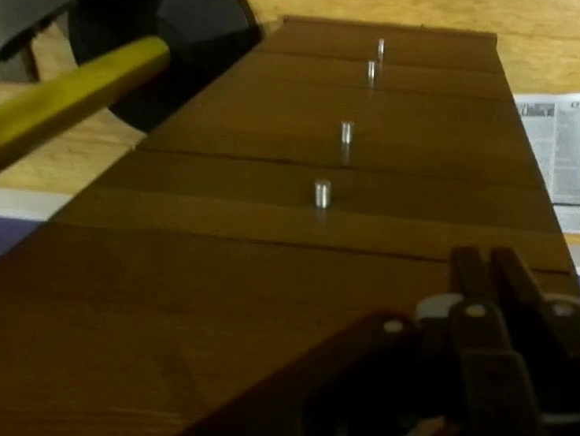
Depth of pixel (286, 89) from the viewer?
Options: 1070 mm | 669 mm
669 mm
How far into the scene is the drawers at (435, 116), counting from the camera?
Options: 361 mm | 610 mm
610 mm
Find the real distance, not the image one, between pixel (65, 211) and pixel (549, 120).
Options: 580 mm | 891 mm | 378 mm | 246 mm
891 mm
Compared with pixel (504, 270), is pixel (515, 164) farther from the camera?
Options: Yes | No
Yes
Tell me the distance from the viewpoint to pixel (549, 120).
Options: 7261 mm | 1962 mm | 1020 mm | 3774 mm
1020 mm
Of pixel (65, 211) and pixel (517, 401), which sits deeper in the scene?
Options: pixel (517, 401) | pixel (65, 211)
pixel (65, 211)
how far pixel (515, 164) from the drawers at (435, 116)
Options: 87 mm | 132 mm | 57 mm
132 mm
